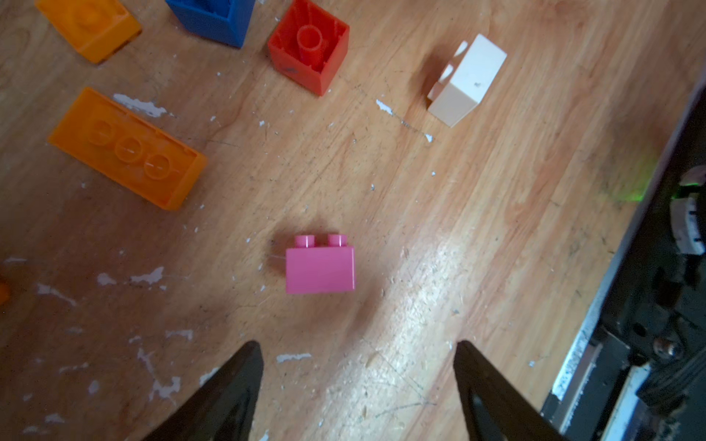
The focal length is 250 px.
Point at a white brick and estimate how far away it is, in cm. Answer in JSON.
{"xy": [466, 79], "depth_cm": 13.0}
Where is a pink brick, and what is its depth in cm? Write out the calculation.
Location: (320, 269)
Opposite edges: (285, 264), (354, 262)
Size in pixels = √((354 − 285)² + (264 − 262)²) = 69 px
Physical size ≈ 3.2 cm
Depth = focal length × physical size / size in pixels = 250 × 3.2 / 69 = 11.6 cm
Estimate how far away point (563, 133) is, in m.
0.17
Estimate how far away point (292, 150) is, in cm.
14.7
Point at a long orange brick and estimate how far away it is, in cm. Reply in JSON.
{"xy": [127, 149], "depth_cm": 12.6}
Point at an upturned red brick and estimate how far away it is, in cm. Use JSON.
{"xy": [309, 46], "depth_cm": 14.0}
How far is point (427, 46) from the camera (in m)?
0.16
